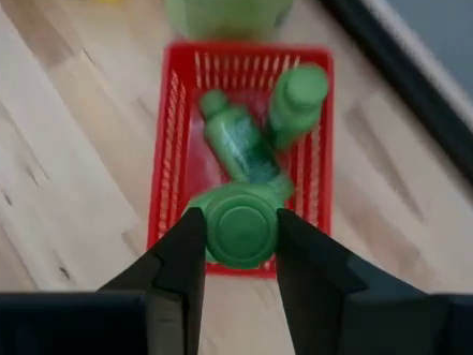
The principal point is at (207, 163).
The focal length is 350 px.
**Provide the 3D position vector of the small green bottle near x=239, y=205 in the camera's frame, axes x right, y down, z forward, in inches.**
(0.4, 0.5, 3.8)

